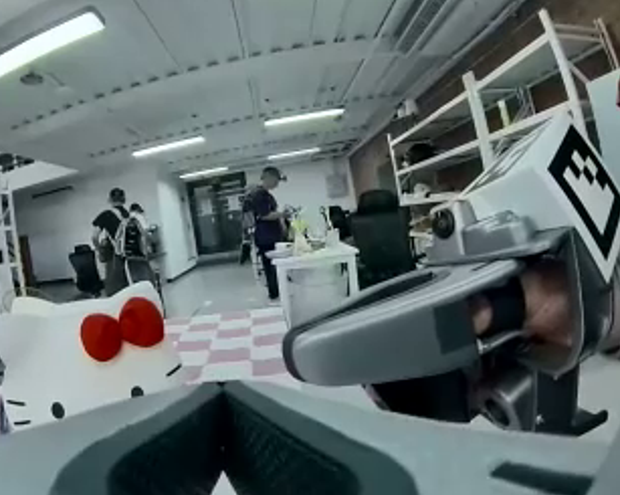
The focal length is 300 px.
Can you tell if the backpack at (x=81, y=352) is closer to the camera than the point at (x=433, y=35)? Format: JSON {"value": true}
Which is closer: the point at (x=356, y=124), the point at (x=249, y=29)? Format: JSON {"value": "point at (x=249, y=29)"}
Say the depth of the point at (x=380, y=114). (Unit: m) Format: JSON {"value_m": 5.35}
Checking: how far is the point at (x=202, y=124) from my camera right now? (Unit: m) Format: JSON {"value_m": 4.66}
